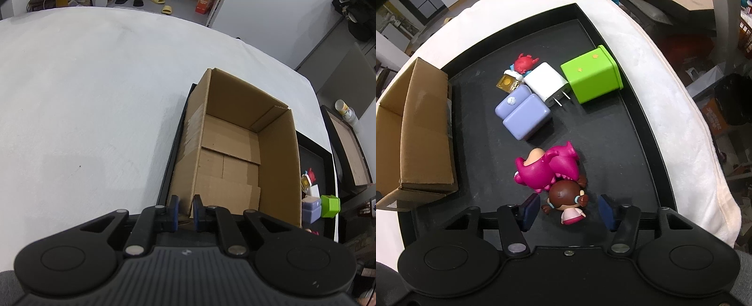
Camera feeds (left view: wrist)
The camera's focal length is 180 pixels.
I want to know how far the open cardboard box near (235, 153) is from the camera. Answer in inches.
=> Roughly 10.5in.
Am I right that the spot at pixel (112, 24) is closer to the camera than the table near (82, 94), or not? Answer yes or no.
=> no
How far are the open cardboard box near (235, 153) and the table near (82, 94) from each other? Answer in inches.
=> The distance is about 10.8in.
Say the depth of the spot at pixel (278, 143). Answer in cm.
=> Somewhere near 24.2cm.
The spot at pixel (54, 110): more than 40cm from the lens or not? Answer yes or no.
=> no
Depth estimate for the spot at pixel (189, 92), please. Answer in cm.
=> The camera is 28.4cm from the spot at pixel (189, 92).
